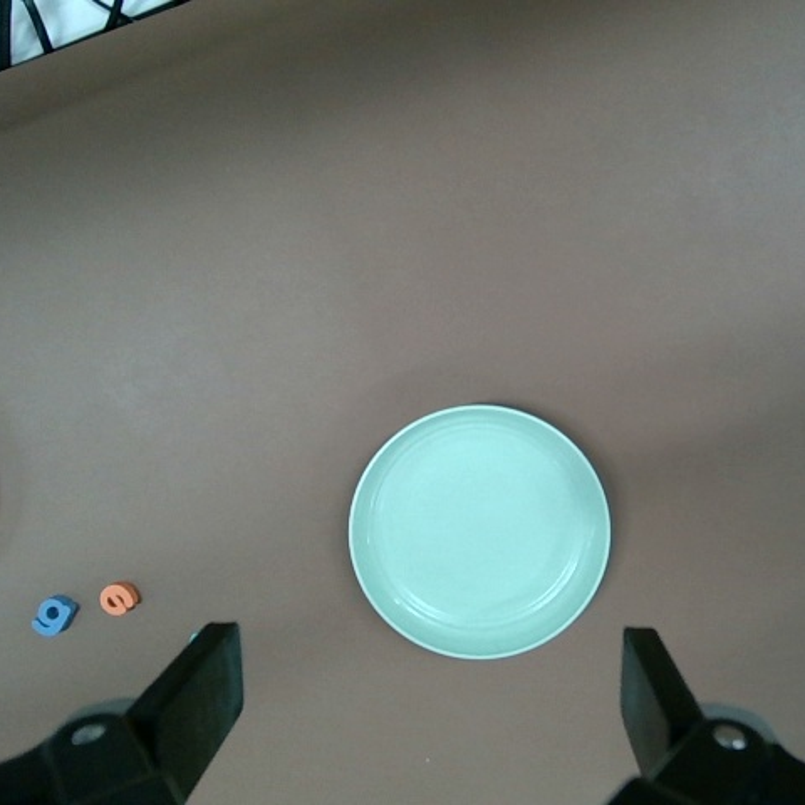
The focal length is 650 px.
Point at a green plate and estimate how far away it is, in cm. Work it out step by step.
Position in the image: (482, 515)
Endpoints: (349, 532), (609, 532)
Size in pixels = 609 - 349 = 260 px
Physical size: about 19.9 cm
Depth = focal length * physical size / size in pixels = 650 * 19.9 / 260 = 49.7 cm
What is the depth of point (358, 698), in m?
0.535
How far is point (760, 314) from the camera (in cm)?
49.5
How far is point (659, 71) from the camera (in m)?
0.477
